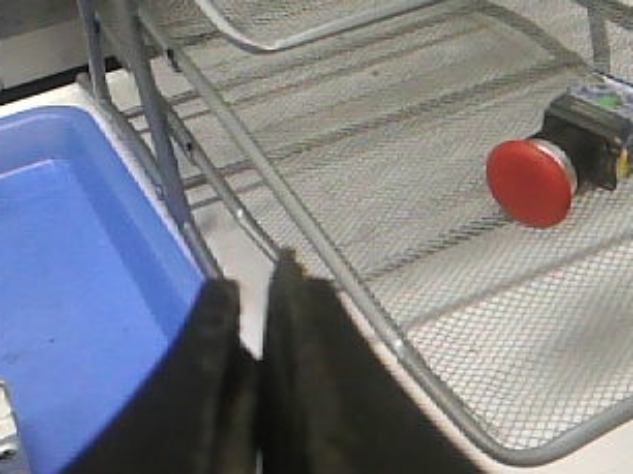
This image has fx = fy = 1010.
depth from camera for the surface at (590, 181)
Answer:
Approximately 0.419 meters.
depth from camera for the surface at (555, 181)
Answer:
Approximately 0.397 meters.
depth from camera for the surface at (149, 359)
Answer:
Approximately 0.491 meters.
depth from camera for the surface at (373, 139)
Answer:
Approximately 0.616 meters.
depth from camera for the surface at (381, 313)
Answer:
Approximately 0.341 meters.
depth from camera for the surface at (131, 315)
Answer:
Approximately 0.516 meters.
